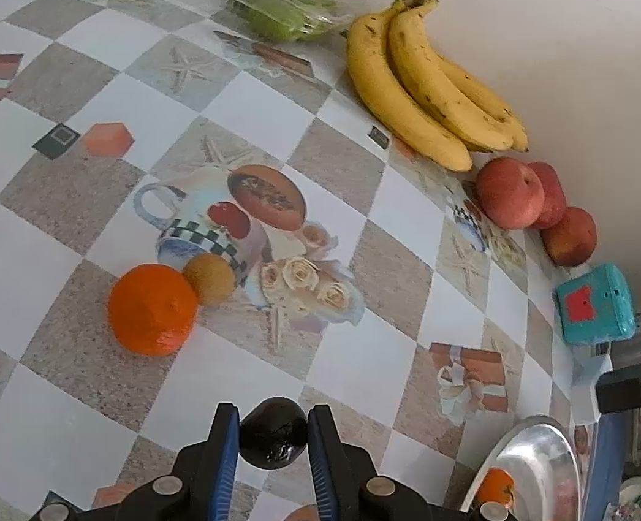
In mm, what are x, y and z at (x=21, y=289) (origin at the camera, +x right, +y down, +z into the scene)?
(-140, 9, 137)

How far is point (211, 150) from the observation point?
0.725ft

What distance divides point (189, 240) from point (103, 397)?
9.2 cm

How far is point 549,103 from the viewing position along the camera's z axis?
368mm

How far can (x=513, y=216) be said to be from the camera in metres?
0.33

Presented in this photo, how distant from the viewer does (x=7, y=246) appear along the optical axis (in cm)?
13.9

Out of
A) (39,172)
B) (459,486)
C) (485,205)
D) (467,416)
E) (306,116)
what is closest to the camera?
(39,172)

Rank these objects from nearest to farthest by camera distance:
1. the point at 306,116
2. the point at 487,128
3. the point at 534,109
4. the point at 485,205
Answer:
the point at 306,116, the point at 487,128, the point at 485,205, the point at 534,109

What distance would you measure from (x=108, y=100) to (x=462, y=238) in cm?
29.3

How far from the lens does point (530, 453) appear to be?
263 mm

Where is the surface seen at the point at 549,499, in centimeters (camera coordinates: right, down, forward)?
(23.6, 21.6, 26.3)

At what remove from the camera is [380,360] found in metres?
0.22

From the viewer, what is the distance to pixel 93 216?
0.556 feet

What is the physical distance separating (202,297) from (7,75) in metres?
0.21

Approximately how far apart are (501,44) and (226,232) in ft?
1.24

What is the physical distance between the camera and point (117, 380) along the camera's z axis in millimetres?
146

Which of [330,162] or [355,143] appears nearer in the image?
[330,162]

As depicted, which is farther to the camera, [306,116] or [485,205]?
[485,205]

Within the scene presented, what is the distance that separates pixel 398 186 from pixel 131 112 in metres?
0.20

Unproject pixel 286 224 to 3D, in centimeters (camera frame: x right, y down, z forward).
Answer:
(-2.0, -2.2, 22.7)

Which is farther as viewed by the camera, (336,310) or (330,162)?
(330,162)

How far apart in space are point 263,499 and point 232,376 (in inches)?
2.57

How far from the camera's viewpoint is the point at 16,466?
10.4 cm
